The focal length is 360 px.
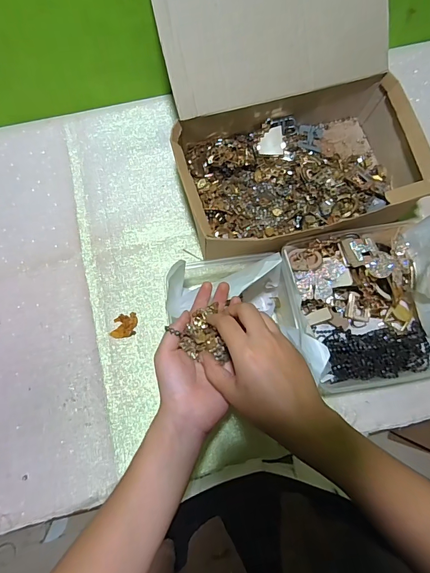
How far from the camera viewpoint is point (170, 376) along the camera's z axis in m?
0.346

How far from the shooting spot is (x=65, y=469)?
1.555 feet

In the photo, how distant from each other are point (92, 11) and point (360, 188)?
457 mm

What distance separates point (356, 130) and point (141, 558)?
0.635 m

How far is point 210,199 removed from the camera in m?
0.547

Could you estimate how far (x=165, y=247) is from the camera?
0.548 meters

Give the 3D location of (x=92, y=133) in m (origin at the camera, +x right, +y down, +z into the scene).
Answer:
(-0.213, -0.265, 0.588)

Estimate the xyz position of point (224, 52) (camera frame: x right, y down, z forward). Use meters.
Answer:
(0.013, -0.319, 0.459)

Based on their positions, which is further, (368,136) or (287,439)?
(368,136)

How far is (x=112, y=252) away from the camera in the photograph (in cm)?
54.4

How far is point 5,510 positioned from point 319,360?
420 mm

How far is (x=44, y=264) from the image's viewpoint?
53.7 cm

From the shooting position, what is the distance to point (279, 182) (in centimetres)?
55.4

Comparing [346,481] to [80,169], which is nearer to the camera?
[346,481]

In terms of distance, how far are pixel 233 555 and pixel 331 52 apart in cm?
57.3

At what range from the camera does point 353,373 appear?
0.474 m

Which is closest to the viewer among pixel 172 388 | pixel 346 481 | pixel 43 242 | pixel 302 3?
pixel 346 481

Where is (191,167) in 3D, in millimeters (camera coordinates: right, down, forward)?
(-38, -193, 560)

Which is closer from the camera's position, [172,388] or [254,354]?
[254,354]

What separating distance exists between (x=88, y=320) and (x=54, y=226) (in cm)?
16.3

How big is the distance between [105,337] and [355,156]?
1.575 feet

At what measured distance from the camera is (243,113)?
0.508 m

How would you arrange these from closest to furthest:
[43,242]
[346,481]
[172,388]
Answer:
[346,481]
[172,388]
[43,242]
